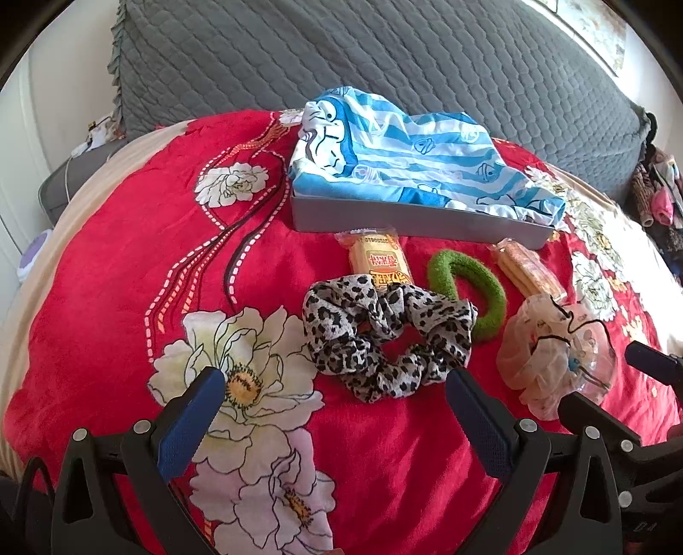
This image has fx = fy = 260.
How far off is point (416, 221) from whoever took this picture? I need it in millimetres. 236 mm
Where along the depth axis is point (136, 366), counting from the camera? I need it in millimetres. 137 mm
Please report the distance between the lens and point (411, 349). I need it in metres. 0.158 m
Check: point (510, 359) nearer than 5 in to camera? no
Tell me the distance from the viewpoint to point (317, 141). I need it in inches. 10.2 in
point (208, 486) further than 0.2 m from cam no
